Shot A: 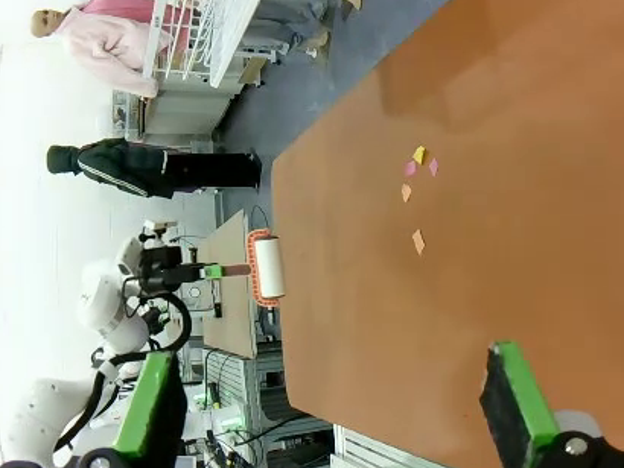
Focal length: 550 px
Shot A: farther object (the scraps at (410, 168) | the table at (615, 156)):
The scraps.
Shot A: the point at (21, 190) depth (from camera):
337.2 centimetres.
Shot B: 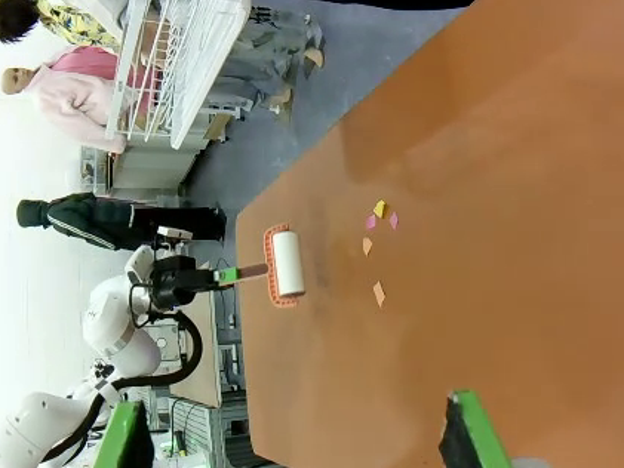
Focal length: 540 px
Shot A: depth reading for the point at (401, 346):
87.7 centimetres.
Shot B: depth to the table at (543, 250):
50.7 centimetres.
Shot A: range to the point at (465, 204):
69.7 centimetres.
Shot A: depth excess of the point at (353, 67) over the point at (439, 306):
188.9 centimetres.
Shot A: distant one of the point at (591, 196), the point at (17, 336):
The point at (17, 336).
